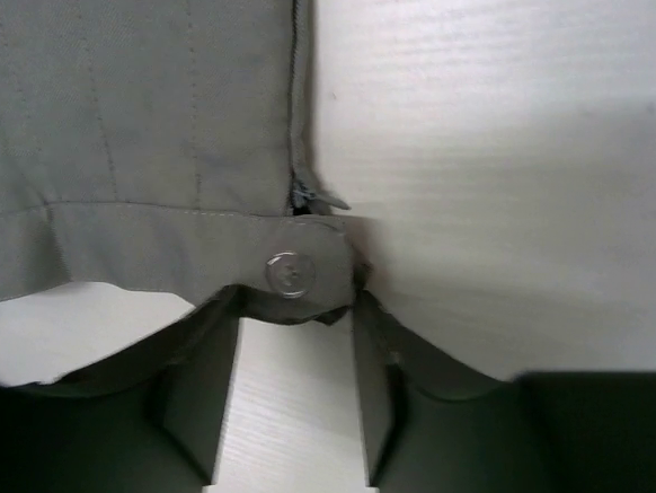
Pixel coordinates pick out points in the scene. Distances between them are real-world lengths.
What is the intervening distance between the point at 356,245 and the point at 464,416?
0.330 ft

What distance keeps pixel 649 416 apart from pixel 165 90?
0.144 meters

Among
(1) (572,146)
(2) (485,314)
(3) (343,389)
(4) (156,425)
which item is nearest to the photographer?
(4) (156,425)

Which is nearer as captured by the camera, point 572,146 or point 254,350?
point 572,146

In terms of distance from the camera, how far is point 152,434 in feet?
0.214

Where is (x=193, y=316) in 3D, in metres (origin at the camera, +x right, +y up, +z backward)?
(-0.035, -0.018, -0.113)

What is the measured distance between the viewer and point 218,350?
108mm

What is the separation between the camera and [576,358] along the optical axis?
0.126 metres

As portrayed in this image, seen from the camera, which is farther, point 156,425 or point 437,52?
point 437,52

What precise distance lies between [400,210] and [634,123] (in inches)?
2.35

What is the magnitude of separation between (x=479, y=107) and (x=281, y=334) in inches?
4.34

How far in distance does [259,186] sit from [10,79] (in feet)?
0.338

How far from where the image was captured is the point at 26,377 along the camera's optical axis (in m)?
0.311

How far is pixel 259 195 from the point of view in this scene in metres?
0.145

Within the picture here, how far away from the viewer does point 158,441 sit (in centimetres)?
6.8

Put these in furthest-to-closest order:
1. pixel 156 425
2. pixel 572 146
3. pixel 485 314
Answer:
pixel 485 314 → pixel 572 146 → pixel 156 425

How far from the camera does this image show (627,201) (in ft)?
0.349

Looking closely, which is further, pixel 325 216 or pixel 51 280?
pixel 51 280

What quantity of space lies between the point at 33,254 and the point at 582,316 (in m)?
0.206

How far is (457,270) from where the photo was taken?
0.434ft

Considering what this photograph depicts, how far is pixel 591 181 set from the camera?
0.108 metres

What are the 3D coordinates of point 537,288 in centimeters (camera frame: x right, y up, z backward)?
(5.8, -1.2, -12.4)

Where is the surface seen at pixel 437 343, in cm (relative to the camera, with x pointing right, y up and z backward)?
(3.6, -3.2, -14.5)
